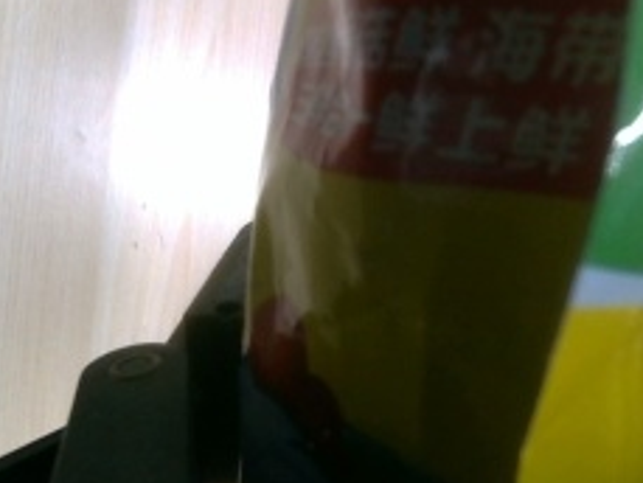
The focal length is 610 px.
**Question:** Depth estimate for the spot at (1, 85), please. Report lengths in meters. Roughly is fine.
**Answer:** 0.19 meters.

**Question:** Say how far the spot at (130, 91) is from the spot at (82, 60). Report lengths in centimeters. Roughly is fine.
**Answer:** 3 centimeters.

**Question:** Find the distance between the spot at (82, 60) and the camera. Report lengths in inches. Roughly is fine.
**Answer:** 9 inches.

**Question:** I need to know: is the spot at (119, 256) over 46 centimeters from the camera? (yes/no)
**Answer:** No.

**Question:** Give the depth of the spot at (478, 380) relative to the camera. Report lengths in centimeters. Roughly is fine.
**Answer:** 5 centimeters.

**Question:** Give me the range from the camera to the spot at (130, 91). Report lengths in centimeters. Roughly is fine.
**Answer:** 26 centimeters.

